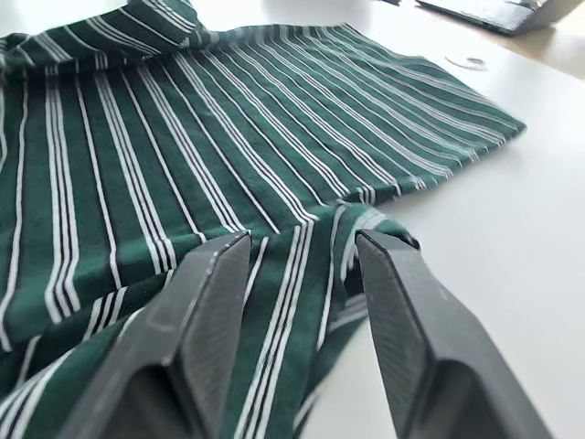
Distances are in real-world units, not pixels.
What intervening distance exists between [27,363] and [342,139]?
230 millimetres

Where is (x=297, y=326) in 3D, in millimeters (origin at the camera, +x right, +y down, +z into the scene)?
(0, 43, 124)

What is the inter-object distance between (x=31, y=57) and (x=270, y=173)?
249mm

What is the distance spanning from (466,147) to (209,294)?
0.25 metres

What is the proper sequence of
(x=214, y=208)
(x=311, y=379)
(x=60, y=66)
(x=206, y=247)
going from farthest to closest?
1. (x=60, y=66)
2. (x=214, y=208)
3. (x=311, y=379)
4. (x=206, y=247)

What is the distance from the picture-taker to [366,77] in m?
0.32

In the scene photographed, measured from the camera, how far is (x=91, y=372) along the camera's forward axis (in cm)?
10.1

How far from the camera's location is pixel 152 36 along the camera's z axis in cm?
27.8

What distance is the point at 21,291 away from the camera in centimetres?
12.4

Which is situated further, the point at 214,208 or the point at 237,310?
the point at 214,208

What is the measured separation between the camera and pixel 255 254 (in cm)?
14.7

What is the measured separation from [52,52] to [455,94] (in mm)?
389

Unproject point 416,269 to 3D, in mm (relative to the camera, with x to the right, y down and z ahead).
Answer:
(29, 9, 68)

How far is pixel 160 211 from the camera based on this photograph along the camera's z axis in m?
0.17

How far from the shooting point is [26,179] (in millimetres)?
171

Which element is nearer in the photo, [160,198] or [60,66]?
[160,198]

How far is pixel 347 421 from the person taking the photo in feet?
0.34

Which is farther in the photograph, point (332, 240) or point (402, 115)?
point (402, 115)

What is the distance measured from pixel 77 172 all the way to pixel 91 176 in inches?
0.46

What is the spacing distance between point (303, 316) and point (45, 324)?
11.1 cm

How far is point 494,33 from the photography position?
48.0 centimetres

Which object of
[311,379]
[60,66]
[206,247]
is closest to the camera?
[206,247]

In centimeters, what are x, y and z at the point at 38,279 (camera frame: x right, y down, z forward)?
(-12.2, 2.2, 13.0)
